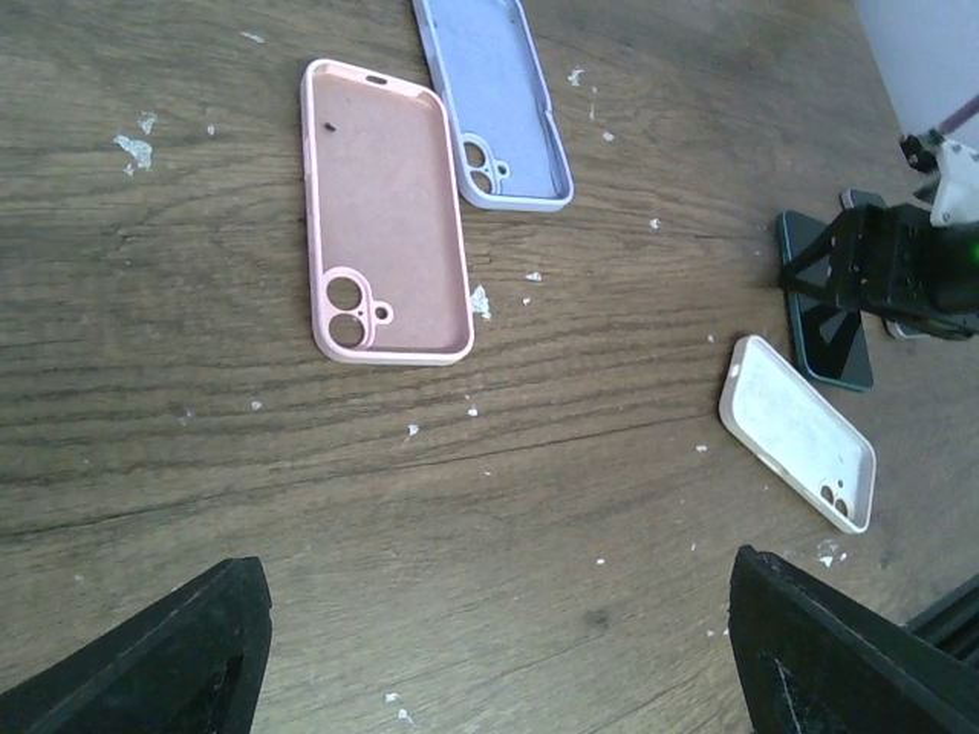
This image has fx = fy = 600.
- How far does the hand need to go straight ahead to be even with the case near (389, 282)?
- Around 205 mm
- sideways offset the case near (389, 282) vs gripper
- Left 51 mm
